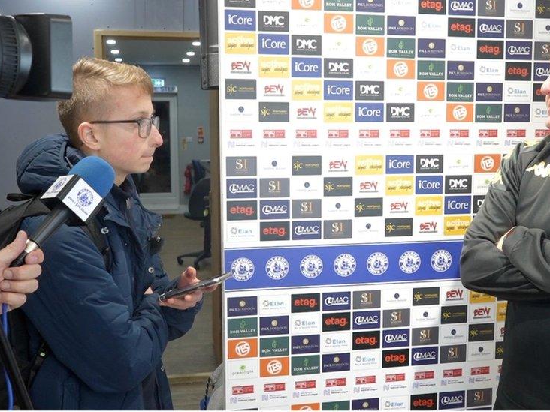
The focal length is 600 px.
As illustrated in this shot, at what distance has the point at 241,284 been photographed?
7.74ft

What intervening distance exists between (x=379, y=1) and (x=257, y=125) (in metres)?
0.69

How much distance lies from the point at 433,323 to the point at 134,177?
31.4ft

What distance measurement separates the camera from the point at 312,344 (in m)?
2.45

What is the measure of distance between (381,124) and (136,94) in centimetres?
114

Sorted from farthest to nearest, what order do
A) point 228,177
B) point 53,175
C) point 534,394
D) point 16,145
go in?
1. point 16,145
2. point 228,177
3. point 534,394
4. point 53,175

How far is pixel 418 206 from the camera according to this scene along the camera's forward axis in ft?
8.07

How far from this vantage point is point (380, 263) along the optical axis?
96.1 inches

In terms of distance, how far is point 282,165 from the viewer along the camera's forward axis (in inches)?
92.7

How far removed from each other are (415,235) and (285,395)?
2.82 feet

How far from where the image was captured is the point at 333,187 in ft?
7.83

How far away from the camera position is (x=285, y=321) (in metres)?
2.42

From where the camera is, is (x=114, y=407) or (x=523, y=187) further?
(x=523, y=187)

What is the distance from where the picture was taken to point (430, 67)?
2.41 meters

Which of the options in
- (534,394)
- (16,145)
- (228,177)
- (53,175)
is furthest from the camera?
(16,145)

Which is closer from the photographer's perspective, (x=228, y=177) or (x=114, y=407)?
(x=114, y=407)

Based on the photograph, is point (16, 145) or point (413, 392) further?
point (16, 145)

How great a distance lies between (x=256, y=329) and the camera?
2398 mm

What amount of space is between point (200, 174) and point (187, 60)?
4353mm

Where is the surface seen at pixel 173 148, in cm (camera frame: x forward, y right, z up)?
(1281, -214, 121)

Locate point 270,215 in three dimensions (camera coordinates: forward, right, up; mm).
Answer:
(2359, -16, -36)

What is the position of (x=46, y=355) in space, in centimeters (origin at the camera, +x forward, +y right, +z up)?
(131, -49, -32)

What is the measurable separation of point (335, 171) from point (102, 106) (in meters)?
1.10
